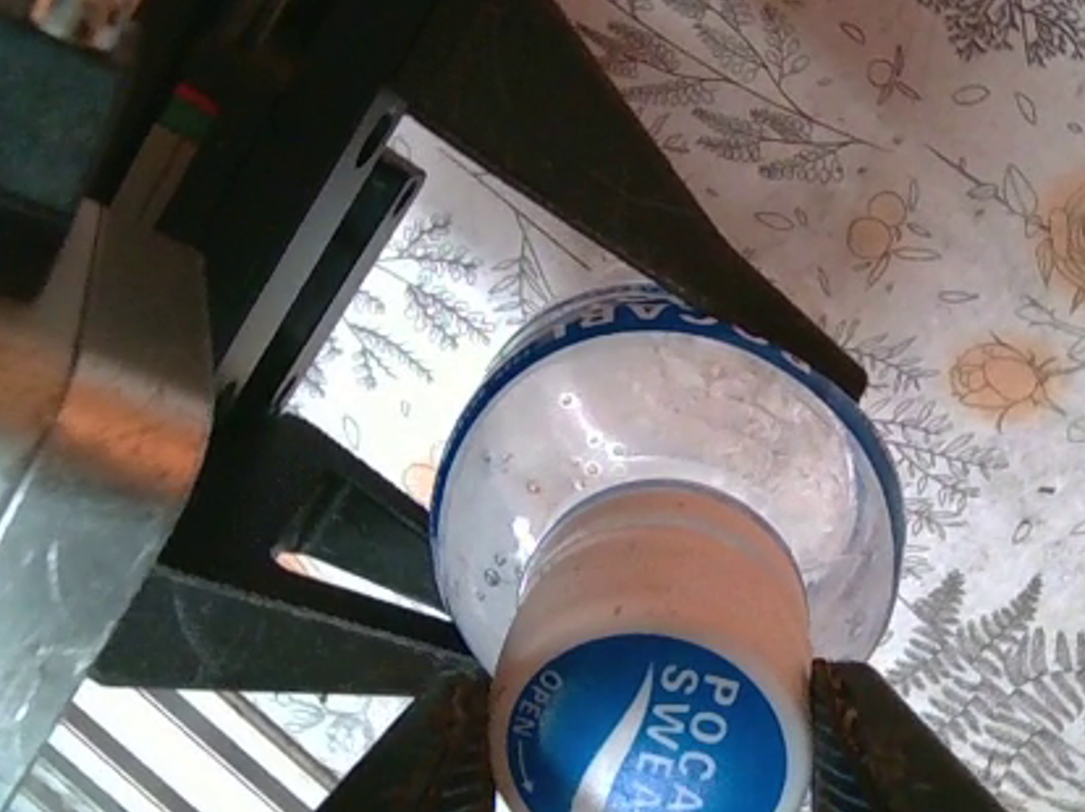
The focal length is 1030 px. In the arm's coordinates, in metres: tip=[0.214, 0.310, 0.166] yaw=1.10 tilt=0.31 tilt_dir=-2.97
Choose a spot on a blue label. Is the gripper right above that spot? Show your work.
Blue label: at (643, 745)
Where the gripper would land: (649, 717)
Gap right in the image: about 0.001 m
Gap up in the image: about 0.000 m
Image right, in the arm's axes = (cos(yaw), sin(yaw)) = (cos(1.10), sin(1.10)) = (0.454, 0.891)
Image up, in the arm's axes = (-sin(yaw), cos(yaw)) = (-0.891, 0.454)
Move = gap right * image right + gap up * image up = 0.001 * (0.454, 0.891) + 0.000 * (-0.891, 0.454) = (0.000, 0.001) m
Target = tip + move = (0.214, 0.310) + (0.000, 0.001) = (0.214, 0.311) m
Distance to move = sqrt(0.000^2 + 0.001^2) = 0.001 m
Lined up (within 0.02 m)? 0.001 < 0.02, so yes
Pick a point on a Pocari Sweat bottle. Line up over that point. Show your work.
Pocari Sweat bottle: at (666, 509)
Where the gripper would land: (649, 717)
Gap right in the image: about 0.000 m
Gap up in the image: about 0.016 m
Image right, in the arm's axes = (cos(yaw), sin(yaw)) = (cos(1.10), sin(1.10)) = (0.454, 0.891)
Image up, in the arm's axes = (-sin(yaw), cos(yaw)) = (-0.891, 0.454)
Move = gap right * image right + gap up * image up = 0.000 * (0.454, 0.891) + 0.016 * (-0.891, 0.454) = (-0.014, 0.007) m
Target = tip + move = (0.214, 0.310) + (-0.014, 0.007) = (0.200, 0.317) m
Distance to move = sqrt((-0.014)^2 + 0.007^2) = 0.016 m
Already lined up (within 0.02 m)? 0.016 < 0.02, so yes
